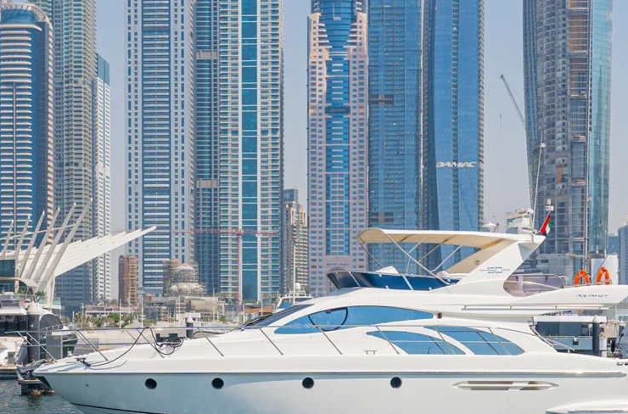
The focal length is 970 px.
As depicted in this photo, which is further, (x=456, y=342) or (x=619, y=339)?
(x=619, y=339)

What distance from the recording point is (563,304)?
22270 millimetres

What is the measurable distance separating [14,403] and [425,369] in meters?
14.3

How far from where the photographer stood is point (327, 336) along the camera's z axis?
68.5ft

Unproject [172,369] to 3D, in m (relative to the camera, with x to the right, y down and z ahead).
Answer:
(-2.93, 3.38, 20.12)

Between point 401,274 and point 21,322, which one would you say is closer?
point 401,274

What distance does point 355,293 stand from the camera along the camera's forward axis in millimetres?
22129

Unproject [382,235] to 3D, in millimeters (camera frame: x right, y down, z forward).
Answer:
(1684, 703, 23746)

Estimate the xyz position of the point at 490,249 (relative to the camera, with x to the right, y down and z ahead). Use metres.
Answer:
(4.36, 1.06, 23.63)

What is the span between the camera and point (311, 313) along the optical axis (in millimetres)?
21424

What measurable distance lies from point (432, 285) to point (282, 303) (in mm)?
38183

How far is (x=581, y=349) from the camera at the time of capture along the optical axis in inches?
2040

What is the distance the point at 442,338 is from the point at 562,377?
8.86 ft

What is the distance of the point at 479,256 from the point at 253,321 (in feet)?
19.1

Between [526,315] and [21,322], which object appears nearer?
[526,315]

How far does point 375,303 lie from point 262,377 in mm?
3266

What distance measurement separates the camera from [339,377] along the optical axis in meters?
20.0

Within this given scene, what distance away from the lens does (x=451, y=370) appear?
794 inches

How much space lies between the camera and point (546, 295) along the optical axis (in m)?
22.3

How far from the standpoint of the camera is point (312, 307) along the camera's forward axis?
21.6 m

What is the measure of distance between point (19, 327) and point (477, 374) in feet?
93.9
